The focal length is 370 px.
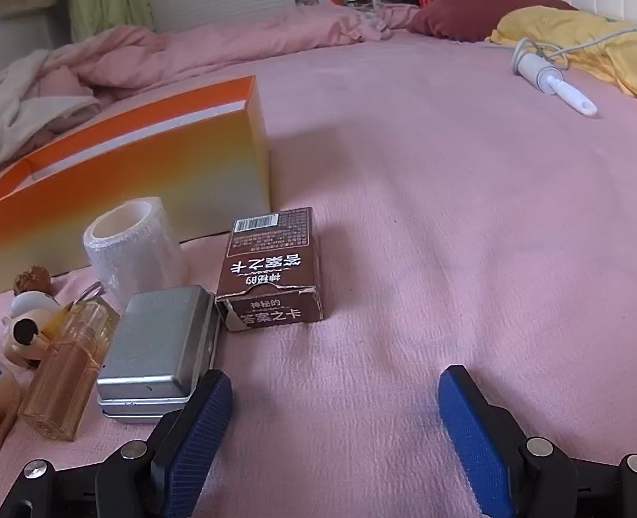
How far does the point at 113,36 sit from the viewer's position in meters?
0.91

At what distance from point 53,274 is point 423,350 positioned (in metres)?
0.23

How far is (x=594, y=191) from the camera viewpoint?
0.572ft

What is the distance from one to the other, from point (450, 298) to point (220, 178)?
4.93 inches

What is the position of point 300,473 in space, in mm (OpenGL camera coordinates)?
(-6, -60, -91)

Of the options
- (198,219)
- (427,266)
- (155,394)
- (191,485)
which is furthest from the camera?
(198,219)

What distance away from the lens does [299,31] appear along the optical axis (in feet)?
2.89

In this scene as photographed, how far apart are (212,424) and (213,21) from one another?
1681mm

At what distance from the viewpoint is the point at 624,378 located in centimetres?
8.7

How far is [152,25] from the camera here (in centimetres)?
122.4

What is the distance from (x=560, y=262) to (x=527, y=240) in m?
0.02

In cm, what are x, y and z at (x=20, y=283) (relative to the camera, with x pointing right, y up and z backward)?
(-18.3, -1.1, -17.0)

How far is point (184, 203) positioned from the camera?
0.612 ft

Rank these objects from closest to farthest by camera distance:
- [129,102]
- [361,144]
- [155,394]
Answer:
[155,394]
[361,144]
[129,102]

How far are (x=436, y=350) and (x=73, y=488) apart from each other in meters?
0.12

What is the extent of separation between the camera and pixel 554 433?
0.270ft

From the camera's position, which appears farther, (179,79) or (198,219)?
(179,79)

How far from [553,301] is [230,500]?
132mm

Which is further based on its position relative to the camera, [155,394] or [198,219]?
[198,219]

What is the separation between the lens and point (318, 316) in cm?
13.6

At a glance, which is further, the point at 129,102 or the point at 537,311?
the point at 129,102

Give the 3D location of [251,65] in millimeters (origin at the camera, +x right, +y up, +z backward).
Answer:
(-170, 482, -817)

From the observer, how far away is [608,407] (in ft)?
0.27
